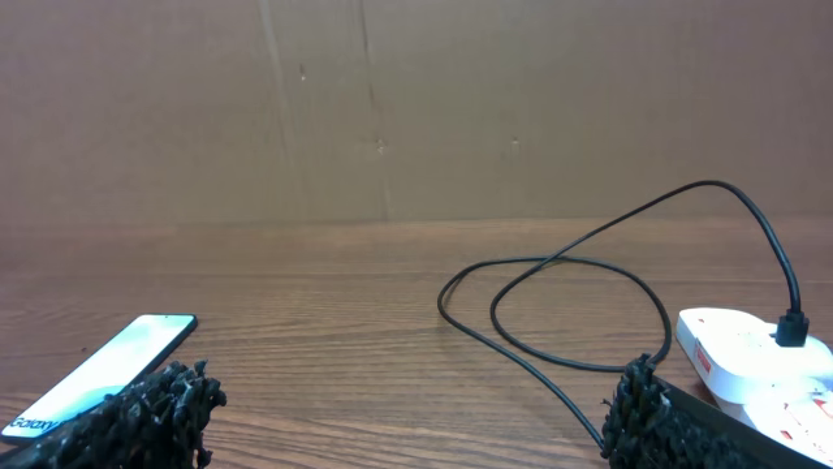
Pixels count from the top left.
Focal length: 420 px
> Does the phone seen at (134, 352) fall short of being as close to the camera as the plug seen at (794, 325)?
yes
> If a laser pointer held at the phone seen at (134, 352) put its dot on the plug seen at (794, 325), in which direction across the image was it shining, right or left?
right
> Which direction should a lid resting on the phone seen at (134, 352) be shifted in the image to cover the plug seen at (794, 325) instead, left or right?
right
